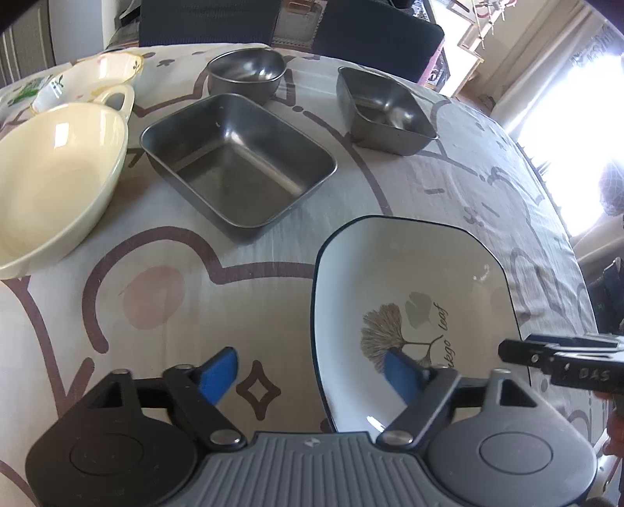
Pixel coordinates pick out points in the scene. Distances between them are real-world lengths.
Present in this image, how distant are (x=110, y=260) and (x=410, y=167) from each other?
0.324 meters

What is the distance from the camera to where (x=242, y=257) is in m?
0.210

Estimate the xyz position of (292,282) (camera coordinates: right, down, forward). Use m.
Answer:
(-0.013, -0.001, 0.213)

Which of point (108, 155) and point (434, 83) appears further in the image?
point (434, 83)

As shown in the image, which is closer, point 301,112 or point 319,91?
point 301,112

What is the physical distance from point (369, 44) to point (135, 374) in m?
1.031

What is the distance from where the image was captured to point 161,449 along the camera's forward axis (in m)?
0.052

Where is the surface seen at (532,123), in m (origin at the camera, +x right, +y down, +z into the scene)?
(2.077, -1.511, 1.817)

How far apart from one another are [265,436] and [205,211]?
0.170 metres

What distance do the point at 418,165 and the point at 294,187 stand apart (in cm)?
17.7

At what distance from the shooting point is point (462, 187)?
33.2 centimetres

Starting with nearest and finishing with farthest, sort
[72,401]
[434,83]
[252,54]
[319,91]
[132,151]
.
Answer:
1. [72,401]
2. [132,151]
3. [252,54]
4. [319,91]
5. [434,83]

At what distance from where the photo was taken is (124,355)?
0.521 ft

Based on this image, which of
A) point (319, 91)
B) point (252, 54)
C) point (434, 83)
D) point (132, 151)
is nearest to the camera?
point (132, 151)

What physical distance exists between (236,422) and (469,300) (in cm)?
21.8

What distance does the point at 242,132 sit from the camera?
0.806 ft

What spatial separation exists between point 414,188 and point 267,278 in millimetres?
200

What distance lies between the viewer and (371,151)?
0.305 m

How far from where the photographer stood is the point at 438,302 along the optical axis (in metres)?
0.237

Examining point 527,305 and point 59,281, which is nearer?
point 59,281

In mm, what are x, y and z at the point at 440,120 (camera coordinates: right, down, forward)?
(220, -278, 402)

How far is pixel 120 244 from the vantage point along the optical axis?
0.185 m

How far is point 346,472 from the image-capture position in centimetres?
5.0
